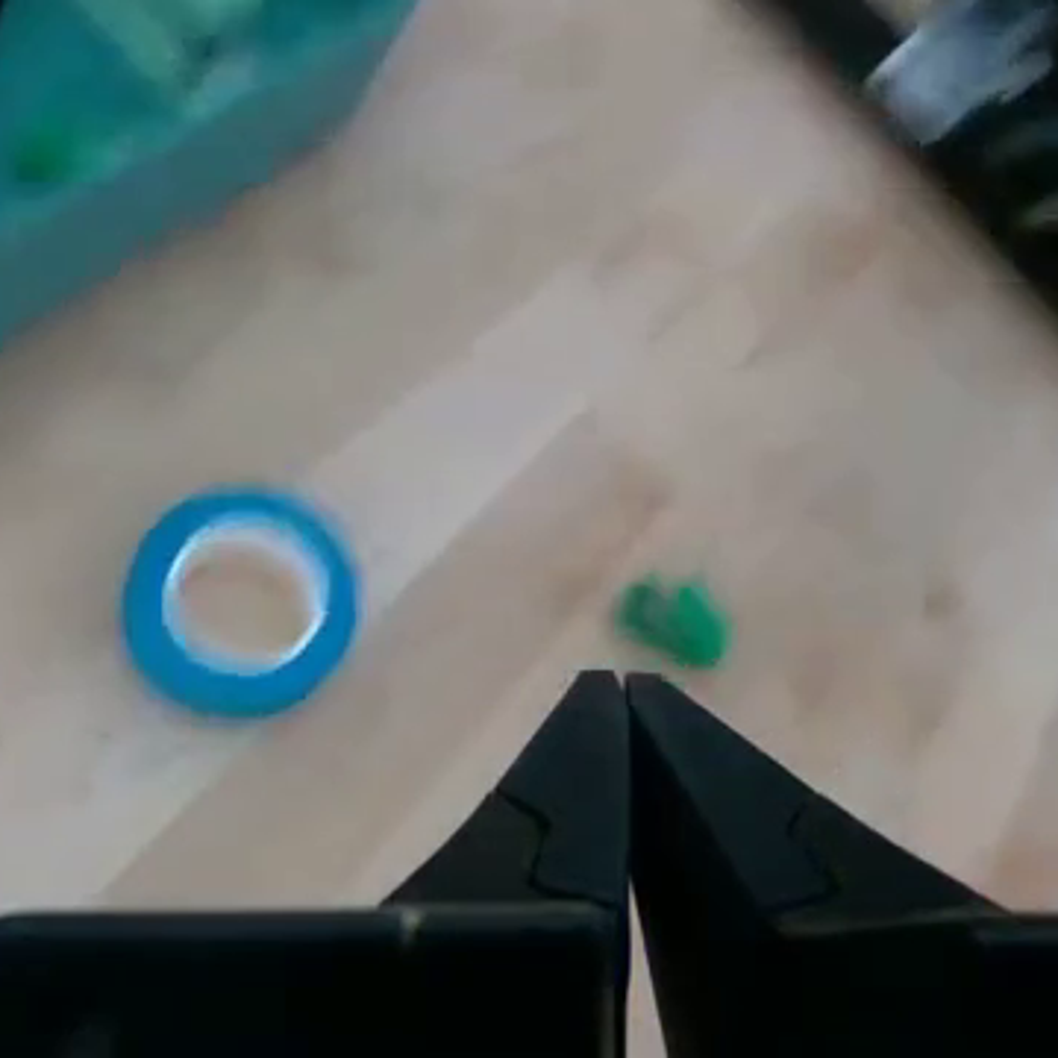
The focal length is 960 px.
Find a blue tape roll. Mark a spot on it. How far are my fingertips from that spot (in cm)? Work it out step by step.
Where the fingertips would meet: at (616, 705), depth ≈ 11.0 cm
Blue tape roll: at (221, 686), depth ≈ 24.9 cm
Ahead = object depth − fingertip depth = 24.9 − 11.0 = 13.9 cm
Right of the fingertips ≈ -9.0 cm
Down from the fingertips ≈ 1.9 cm
Total distance = √(ahead² + right² + down²) = √(13.9² + (-9.0)² + 1.9²) = 16.7 cm
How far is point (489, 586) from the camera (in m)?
0.318
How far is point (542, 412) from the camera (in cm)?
35.2
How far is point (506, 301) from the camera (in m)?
0.364
